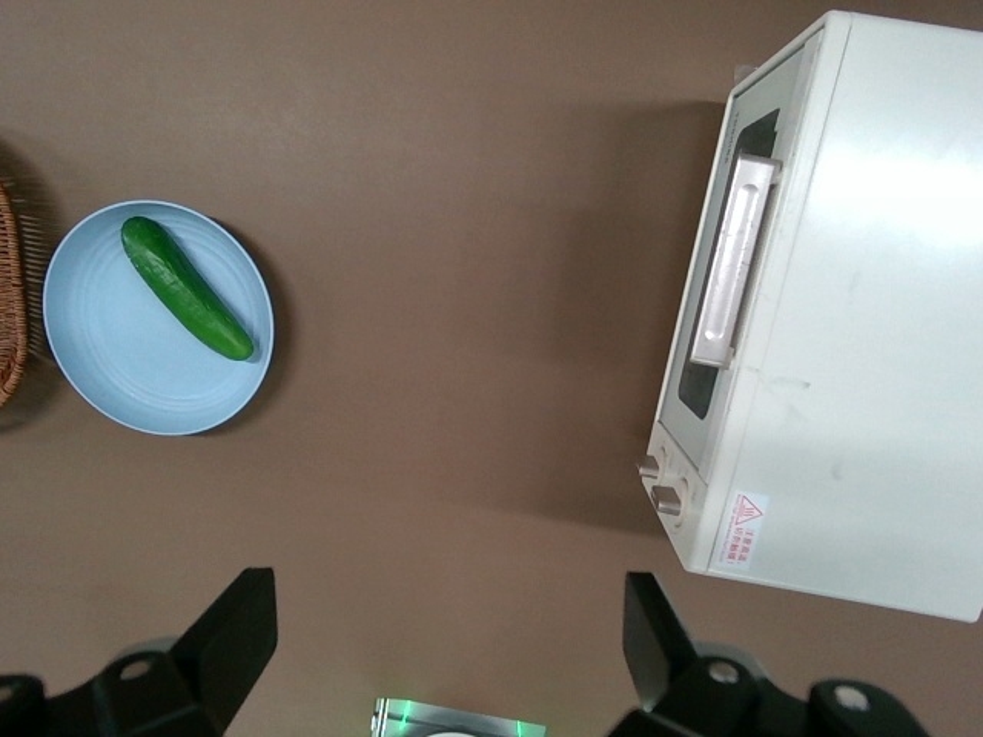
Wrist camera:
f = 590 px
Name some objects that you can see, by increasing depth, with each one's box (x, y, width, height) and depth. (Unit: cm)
- white toaster oven: [640, 12, 343, 608]; 37.4 cm
- green cucumber: [121, 216, 134, 145]; 53.4 cm
- brown wicker basket: [0, 186, 28, 219]; 57.4 cm
- blue plate: [43, 201, 230, 234]; 58.5 cm

